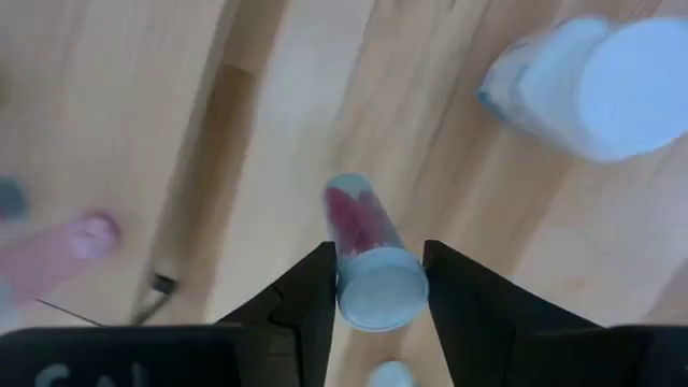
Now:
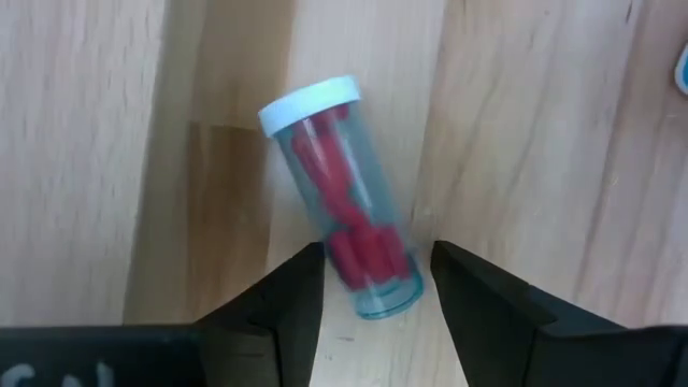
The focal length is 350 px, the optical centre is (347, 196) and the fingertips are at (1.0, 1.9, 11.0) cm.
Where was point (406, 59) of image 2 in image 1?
[341, 51]
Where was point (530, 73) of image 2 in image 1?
[405, 74]
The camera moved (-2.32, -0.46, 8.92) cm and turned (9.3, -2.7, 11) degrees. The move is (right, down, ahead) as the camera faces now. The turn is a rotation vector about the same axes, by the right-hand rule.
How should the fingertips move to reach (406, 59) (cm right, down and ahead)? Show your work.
In image 1: (341, 51)
Lens distortion: small
Without the rotation = (341, 51) rotated by (-9.3, 2.7, -11) degrees = (336, 116)
Disparity in x = 336 - 406 = -70 px
Pixels from centre = 336 - 347 = -11 px
Depth = (focal length * move right - pixels from centre * move ahead) / disparity = (350 * (-2.32) - (-11) * 8.92) / (-70) = (-812 - (-98.12)) / (-70) = -713.88 / (-70) = 10.2 cm
Right of the camera = (x - centre x) * depth / focal length = (406 - 347) * 10.2 / 350 = 1.7 cm
Down from the camera = (y - centre y) * depth / focal length = (59 - 196) * 10.2 / 350 = -4.0 cm
Offset = (right, down, depth) - fingertips = (1.7, -4.0, 10.2) - (1.0, 1.9, 11.0) = (0.7, -5.9, -0.8) cm
Between the fingers? no
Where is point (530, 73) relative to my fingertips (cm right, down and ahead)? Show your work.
In image 1: (405, 74)
Lens distortion: small
Without the rotation = (405, 74) rotated by (-9.3, 2.7, -11) degrees = (401, 124)
Disparity in x = 401 - 530 = -129 px
Pixels from centre = 401 - 347 = 54 px
Depth = (focal length * move right - pixels from centre * move ahead) / disparity = (350 * (-2.32) - 54 * 8.92) / (-129) = (-812 - 481.68) / (-129) = -1293.68 / (-129) = 10.0 cm
Right of the camera = (x - centre x) * depth / focal length = (530 - 347) * 10.0 / 350 = 5.2 cm
Down from the camera = (y - centre y) * depth / focal length = (73 - 196) * 10.0 / 350 = -3.5 cm
Offset = (right, down, depth) - fingertips = (5.2, -3.5, 10.0) - (1.0, 1.9, 11.0) = (4.2, -5.4, -1.0) cm
Between the fingers? no
